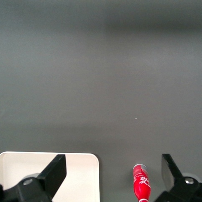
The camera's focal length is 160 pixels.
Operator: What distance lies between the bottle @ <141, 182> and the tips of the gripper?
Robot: 394 millimeters
